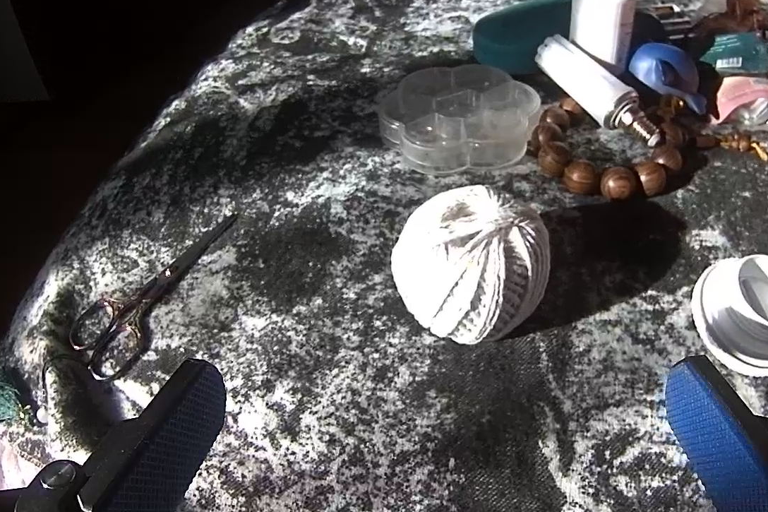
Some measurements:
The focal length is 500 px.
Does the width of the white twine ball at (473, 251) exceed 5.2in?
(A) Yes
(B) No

B

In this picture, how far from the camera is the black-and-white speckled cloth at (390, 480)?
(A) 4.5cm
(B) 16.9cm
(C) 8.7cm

B

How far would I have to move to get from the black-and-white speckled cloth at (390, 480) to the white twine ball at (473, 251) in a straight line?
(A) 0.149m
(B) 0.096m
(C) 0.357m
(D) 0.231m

B

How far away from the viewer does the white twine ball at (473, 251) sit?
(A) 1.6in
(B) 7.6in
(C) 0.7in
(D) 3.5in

B

